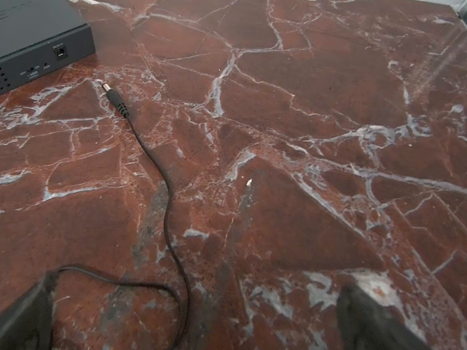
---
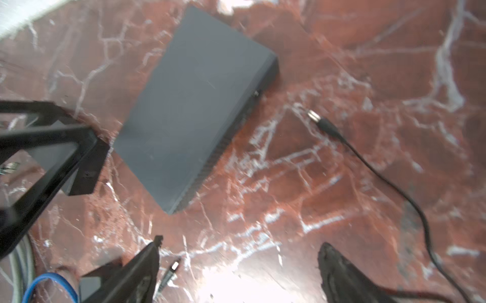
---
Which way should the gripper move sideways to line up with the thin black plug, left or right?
Right
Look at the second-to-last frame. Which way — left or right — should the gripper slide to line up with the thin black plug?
Left
